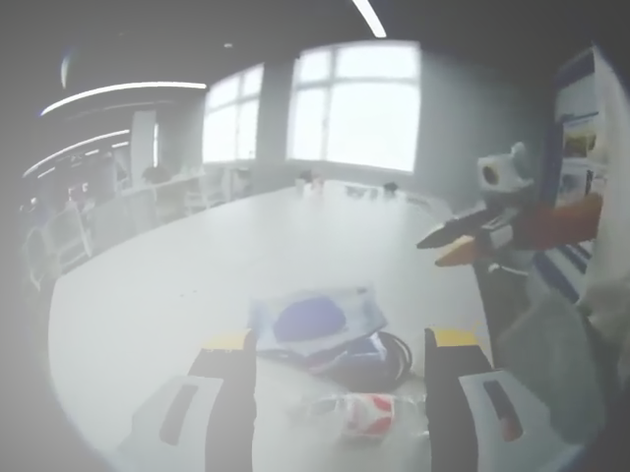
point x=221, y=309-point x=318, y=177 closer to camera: Point x=221, y=309
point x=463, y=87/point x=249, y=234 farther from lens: Point x=463, y=87
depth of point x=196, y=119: 3.21m
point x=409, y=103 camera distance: 1.85m
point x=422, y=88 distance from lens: 1.70m
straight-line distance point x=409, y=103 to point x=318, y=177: 1.53m
